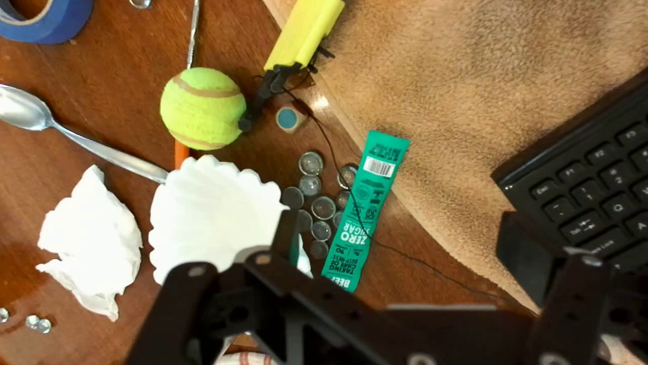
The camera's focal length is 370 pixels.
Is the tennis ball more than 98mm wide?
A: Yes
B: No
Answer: B
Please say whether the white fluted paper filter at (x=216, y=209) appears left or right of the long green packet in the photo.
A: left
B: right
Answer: A
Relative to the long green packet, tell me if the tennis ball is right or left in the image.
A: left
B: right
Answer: A
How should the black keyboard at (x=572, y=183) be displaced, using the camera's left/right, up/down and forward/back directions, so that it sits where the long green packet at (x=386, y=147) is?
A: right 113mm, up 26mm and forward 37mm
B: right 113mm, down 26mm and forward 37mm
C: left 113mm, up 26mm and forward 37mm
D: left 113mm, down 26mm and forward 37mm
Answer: C
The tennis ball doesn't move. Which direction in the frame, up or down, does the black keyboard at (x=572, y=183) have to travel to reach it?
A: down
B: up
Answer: B
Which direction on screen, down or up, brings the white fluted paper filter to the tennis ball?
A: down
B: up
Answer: B
